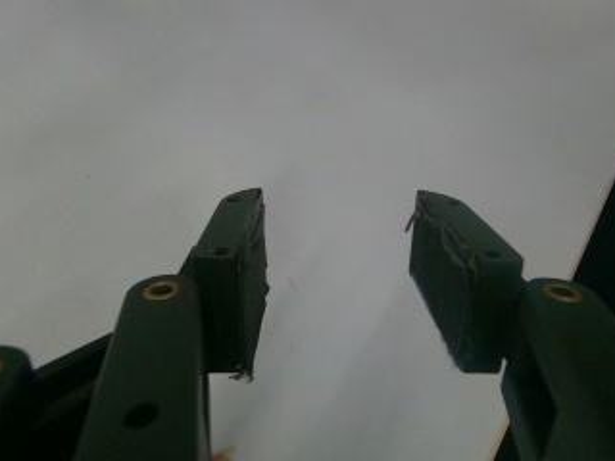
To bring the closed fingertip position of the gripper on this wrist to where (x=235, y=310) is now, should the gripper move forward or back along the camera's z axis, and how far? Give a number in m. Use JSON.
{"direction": "back", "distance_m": 0.025}

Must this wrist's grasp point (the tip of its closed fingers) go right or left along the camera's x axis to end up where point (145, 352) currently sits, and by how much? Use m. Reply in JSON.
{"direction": "left", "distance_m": 0.031}

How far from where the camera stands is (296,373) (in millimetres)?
156

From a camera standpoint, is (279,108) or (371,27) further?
(371,27)

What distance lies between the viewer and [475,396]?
0.542 feet

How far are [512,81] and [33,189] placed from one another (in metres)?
0.239

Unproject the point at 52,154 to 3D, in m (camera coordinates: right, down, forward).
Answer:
(-0.102, -0.030, 0.167)

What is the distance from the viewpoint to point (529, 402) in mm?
71

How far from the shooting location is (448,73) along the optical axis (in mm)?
222

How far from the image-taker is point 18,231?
0.508ft

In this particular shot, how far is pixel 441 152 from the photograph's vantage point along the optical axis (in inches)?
8.01

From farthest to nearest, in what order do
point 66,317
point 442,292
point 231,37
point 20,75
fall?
point 231,37 > point 20,75 > point 66,317 > point 442,292

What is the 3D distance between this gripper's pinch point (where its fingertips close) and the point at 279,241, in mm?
68

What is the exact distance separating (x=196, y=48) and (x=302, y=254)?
111 millimetres

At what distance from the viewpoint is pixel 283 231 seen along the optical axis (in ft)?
0.571

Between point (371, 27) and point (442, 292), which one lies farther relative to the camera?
point (371, 27)

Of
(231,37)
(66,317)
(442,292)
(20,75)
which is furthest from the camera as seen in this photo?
(231,37)

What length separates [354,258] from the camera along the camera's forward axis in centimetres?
17.6

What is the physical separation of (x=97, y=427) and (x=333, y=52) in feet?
0.662

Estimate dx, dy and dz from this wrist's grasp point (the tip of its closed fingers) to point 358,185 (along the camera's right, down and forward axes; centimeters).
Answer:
(1.7, -1.6, 8.1)

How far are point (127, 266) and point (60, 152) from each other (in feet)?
0.183

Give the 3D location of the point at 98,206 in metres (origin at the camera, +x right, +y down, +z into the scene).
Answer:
(-0.081, -0.009, 0.164)

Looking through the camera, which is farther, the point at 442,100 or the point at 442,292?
the point at 442,100

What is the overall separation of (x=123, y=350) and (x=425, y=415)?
131mm

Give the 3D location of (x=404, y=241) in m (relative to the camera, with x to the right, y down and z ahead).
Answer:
(0.043, 0.005, 0.183)

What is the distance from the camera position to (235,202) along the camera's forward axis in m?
0.108

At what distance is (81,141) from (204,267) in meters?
0.124
